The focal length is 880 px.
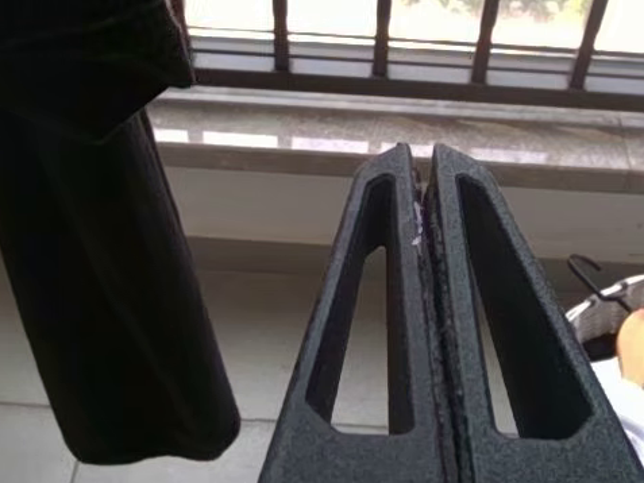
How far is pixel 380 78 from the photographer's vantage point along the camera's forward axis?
3.937 ft

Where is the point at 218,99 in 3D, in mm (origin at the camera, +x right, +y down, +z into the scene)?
(-150, -206, 1260)

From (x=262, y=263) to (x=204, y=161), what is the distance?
245mm

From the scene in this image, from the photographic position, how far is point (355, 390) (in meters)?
1.251

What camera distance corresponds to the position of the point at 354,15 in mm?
1226

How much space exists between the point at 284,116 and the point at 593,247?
0.497m

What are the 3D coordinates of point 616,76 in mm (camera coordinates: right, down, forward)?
(418, -236, 1225)

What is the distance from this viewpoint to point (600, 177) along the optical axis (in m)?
1.170

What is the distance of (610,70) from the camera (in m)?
1.233

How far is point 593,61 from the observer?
1.242 meters

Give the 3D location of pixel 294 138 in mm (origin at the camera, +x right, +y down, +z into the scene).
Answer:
(-37, -143, 1200)

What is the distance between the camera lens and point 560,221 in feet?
4.108

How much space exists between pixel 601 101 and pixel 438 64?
23.2 centimetres

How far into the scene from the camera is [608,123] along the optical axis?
123.0 centimetres

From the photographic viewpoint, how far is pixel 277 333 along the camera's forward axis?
4.381ft
